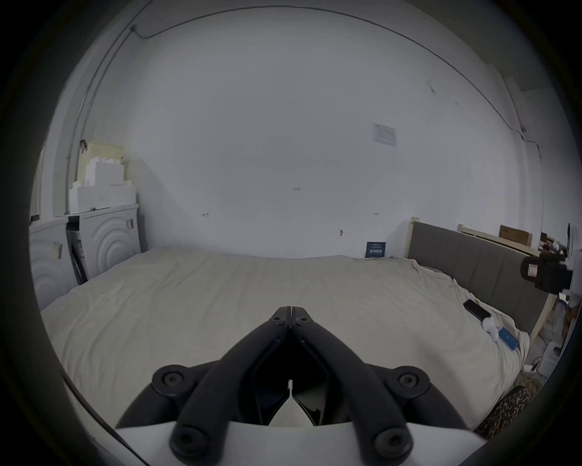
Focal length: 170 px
What's the depth to the spot at pixel (284, 281)?
[1] 31.4 inches [2] 56.7 inches [3] 9.6 inches [4] 17.4 inches
1
What depth would a depth sensor at the camera report for the spot at pixel (205, 259)?
[1] 61.1 inches [2] 38.7 inches
2
the depth at the spot at pixel (156, 251)?
[1] 38.2 inches [2] 124.4 inches [3] 69.0 inches
1
What distance separates the spot at pixel (262, 198) from the spot at pixel (172, 125)?
[1] 376.8 inches [2] 82.4 inches [3] 176.2 inches [4] 38.6 inches
4
